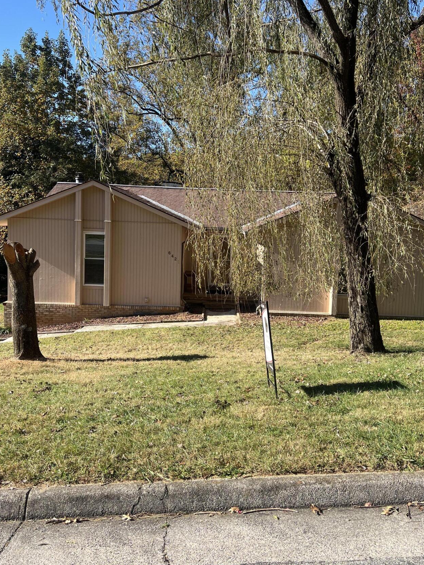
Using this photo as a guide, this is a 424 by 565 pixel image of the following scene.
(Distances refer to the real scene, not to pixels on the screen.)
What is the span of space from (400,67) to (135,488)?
736 cm

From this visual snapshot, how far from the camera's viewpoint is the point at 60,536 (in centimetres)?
318

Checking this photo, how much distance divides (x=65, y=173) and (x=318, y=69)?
21.2 m

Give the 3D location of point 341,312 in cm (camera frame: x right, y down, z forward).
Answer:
(410, 93, 1511)

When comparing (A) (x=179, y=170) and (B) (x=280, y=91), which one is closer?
(B) (x=280, y=91)

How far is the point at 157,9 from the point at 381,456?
752cm

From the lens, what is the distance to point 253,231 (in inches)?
312

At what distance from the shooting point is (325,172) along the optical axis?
307 inches

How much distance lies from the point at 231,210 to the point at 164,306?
29.0 ft

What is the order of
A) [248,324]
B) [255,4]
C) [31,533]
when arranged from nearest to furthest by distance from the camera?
[31,533], [255,4], [248,324]

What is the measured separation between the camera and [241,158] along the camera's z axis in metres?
7.39

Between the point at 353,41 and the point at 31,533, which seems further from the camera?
the point at 353,41

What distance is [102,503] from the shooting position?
11.2 ft

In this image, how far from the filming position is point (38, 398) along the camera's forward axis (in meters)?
5.83

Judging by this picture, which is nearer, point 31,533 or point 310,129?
point 31,533

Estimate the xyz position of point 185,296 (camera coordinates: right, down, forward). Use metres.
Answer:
(-1.08, 0.56, 19.72)

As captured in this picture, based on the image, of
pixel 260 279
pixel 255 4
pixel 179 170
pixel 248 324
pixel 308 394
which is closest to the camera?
pixel 308 394

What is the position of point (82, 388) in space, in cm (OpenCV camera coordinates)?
(-170, 139, 640)

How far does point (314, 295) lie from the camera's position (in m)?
14.9

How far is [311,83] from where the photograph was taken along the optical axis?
799cm

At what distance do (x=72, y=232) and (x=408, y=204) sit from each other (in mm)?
11631

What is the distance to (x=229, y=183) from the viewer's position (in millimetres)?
7537

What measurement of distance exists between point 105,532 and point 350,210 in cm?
648
